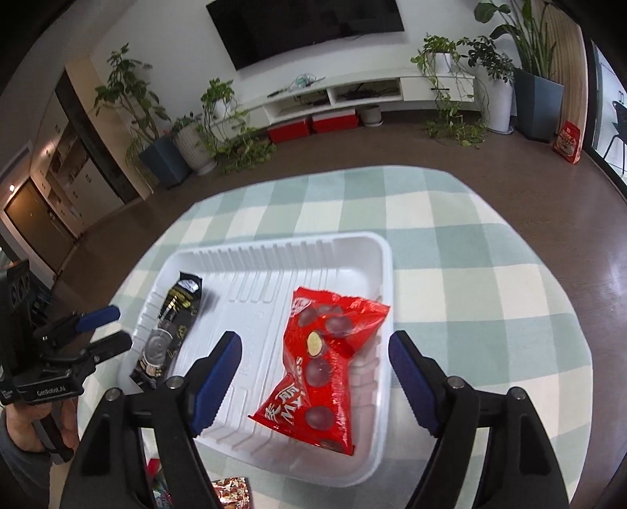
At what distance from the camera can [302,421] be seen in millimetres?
128

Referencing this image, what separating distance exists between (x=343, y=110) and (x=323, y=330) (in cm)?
185.3

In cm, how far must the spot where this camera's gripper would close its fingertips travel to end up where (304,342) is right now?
2.2

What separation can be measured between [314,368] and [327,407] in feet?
0.09

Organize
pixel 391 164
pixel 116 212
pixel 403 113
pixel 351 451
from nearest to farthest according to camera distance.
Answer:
pixel 351 451 < pixel 391 164 < pixel 403 113 < pixel 116 212

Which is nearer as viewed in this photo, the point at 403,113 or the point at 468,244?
the point at 468,244

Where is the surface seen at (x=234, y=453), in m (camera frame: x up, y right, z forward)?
(-0.125, -0.055, 0.124)

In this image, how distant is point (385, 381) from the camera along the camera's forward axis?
0.13m

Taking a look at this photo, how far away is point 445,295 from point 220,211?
1.126ft

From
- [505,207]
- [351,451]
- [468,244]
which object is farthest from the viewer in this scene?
[505,207]

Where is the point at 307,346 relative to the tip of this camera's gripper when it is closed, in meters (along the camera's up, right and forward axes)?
(-0.010, -0.006, 0.016)

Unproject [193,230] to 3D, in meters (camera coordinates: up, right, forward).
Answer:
(0.069, -0.202, 0.362)

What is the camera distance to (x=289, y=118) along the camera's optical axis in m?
1.57

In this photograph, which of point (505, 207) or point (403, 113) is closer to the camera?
point (505, 207)

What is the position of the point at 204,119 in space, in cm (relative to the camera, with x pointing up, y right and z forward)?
(127.8, -91.9, 156.6)

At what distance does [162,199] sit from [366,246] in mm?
2466

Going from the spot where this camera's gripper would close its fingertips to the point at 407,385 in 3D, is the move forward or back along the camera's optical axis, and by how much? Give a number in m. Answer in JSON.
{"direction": "back", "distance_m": 0.048}

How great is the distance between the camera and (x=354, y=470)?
4.13 inches

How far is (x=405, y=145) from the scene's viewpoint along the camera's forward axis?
126.7cm

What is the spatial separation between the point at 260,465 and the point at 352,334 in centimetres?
10.8

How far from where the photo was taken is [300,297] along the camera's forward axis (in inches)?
6.91

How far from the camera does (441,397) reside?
6.3 cm

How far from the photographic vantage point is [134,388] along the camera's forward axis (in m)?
0.21

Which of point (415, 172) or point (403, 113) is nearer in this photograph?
point (415, 172)

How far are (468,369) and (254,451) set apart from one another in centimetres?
16.3

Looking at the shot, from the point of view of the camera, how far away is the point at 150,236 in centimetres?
159.1

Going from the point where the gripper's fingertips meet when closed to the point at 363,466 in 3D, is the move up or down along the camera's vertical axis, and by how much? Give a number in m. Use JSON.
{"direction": "down", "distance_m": 0.078}
